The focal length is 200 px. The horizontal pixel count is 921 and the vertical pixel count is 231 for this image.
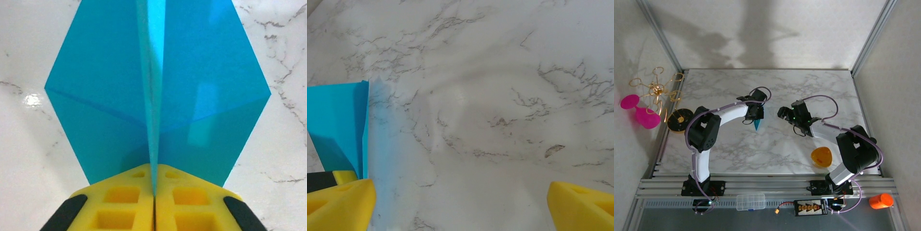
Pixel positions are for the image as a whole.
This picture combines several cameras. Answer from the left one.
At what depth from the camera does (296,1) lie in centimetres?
10.7

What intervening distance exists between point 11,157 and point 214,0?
13.3cm

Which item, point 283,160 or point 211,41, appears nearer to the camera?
point 211,41

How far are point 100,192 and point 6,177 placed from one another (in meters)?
0.08

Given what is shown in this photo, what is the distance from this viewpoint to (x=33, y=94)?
0.342 ft

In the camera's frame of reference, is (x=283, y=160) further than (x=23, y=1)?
Yes

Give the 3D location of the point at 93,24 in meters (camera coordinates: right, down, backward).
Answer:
(-0.028, -0.043, -0.094)

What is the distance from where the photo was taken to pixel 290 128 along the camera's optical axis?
119 millimetres

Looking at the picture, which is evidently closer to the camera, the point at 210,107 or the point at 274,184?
the point at 210,107

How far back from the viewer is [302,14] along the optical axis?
0.356 feet

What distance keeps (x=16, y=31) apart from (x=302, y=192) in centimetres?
18.6

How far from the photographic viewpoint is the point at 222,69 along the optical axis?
0.10 metres

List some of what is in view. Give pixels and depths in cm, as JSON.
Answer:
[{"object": "teal paper", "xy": [195, 91], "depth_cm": 9.8}]

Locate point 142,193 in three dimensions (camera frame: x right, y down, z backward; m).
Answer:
(-0.003, 0.025, -0.066)

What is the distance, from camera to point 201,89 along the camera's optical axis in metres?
0.10

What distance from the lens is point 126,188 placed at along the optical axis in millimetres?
70

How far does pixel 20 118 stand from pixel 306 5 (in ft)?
0.54

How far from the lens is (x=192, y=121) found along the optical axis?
0.10 m
